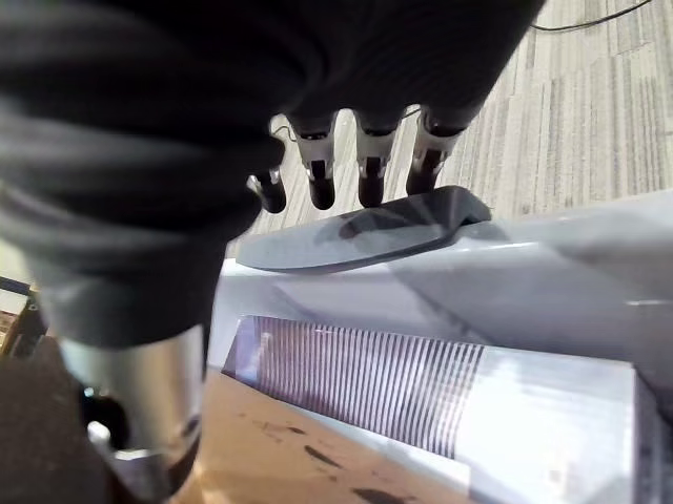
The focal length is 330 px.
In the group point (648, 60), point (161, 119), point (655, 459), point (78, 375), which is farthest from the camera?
point (648, 60)

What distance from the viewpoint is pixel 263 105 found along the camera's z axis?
73 millimetres

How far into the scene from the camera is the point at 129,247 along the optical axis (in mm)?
69

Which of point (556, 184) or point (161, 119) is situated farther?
point (556, 184)

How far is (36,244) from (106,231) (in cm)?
1.6

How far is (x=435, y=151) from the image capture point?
15.1 centimetres

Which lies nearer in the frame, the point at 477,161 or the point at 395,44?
the point at 395,44

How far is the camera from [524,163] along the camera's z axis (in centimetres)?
68.0

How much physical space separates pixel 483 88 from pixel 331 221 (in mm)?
140

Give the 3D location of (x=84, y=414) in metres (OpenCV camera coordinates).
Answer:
(-0.064, 0.040, 0.089)

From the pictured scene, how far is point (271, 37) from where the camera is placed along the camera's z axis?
6.4 cm

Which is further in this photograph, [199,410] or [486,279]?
[486,279]

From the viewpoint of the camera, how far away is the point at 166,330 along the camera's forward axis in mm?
85

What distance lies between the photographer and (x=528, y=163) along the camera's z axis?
0.674 metres

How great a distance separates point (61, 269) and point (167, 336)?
0.028 meters

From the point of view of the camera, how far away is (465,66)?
8.9 centimetres

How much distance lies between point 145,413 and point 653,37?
961mm

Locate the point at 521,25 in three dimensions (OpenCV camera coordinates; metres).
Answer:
(0.051, -0.062, 0.083)

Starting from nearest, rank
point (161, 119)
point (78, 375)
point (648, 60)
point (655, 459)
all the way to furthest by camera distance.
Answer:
1. point (161, 119)
2. point (78, 375)
3. point (655, 459)
4. point (648, 60)

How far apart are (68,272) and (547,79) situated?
3.083 feet

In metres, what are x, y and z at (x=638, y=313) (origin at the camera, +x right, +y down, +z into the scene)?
(0.152, 0.022, 0.156)

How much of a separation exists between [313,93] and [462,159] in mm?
806

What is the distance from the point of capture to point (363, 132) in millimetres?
147
